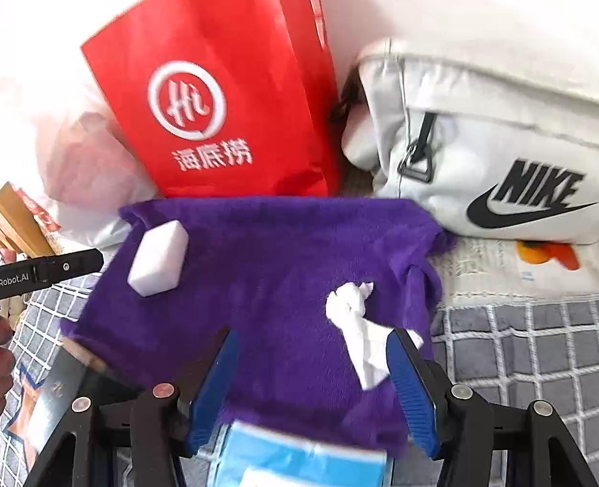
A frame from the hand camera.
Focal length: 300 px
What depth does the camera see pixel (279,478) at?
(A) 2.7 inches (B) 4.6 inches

B

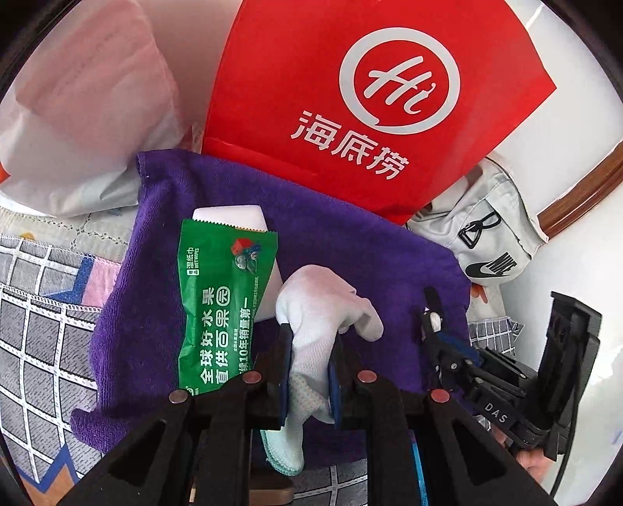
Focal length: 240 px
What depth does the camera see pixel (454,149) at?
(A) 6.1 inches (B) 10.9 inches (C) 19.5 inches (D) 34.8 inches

A

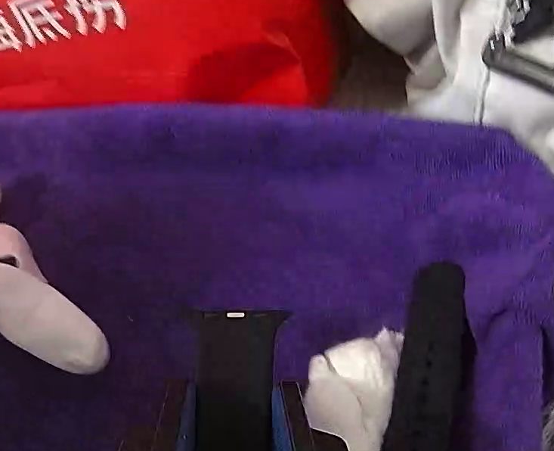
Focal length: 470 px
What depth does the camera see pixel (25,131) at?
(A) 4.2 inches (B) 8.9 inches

B

